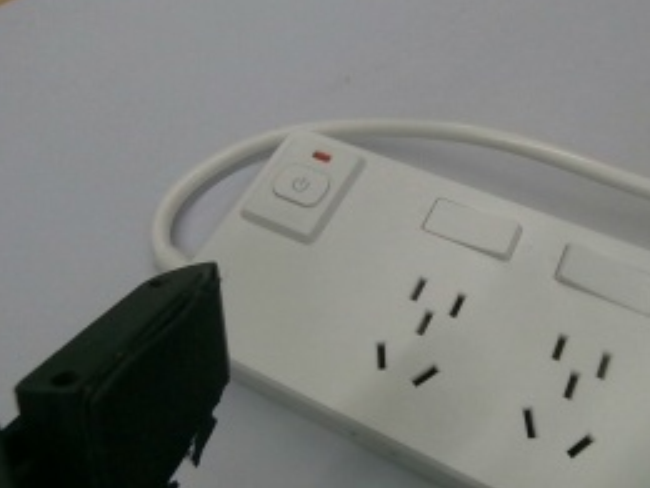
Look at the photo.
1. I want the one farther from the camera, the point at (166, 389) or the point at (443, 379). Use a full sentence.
Comparing how far the point at (166, 389) and the point at (443, 379) are from the camera, the farther is the point at (443, 379).
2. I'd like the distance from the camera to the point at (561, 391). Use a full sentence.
By my estimate, the point at (561, 391) is 138 mm from the camera.
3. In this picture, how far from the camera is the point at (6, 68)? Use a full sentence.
The photo places the point at (6, 68) at a depth of 286 mm.
